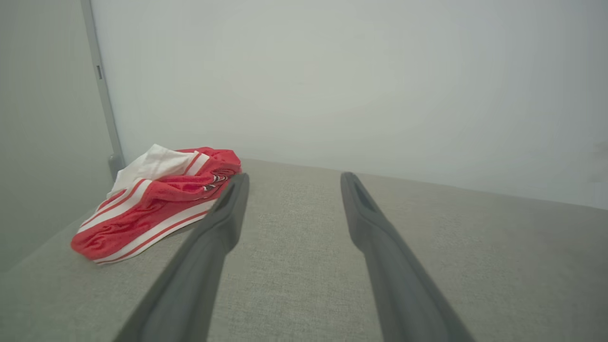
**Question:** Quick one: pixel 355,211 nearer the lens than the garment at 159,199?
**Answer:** yes

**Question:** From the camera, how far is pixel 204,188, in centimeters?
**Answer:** Roughly 28.7 centimeters from the viewpoint.

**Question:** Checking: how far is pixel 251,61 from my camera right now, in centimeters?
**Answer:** I'd say 59.7 centimeters.

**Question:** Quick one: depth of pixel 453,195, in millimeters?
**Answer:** That's 442 millimeters.

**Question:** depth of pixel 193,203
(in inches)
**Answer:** Somewhere near 11.8 inches.

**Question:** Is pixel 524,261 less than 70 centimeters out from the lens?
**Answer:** yes

